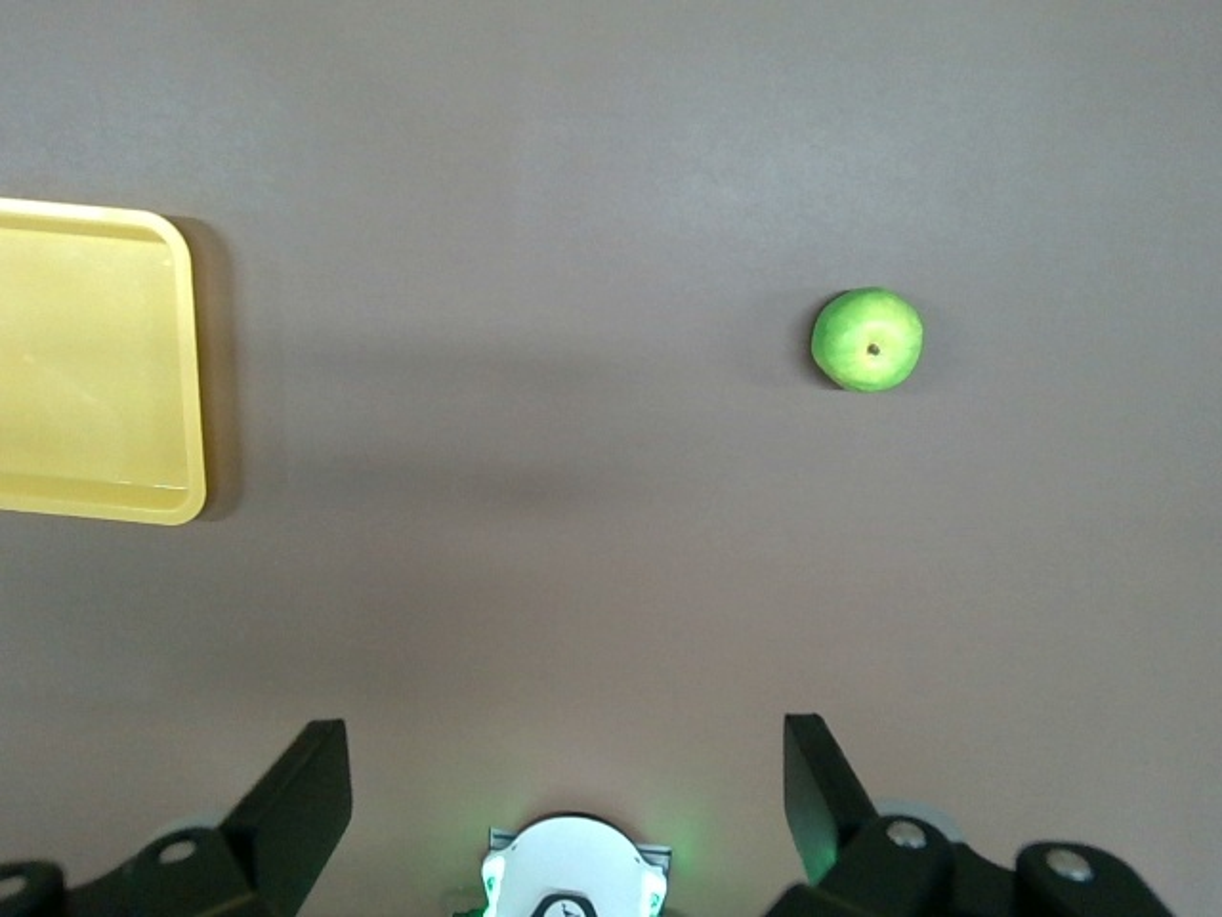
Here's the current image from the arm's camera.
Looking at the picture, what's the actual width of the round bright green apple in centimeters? 7.8 centimeters
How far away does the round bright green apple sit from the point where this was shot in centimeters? 54.0 centimeters
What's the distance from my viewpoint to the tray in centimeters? 63.5 centimeters
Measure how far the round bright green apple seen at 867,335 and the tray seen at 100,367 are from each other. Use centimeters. 63.9 centimeters
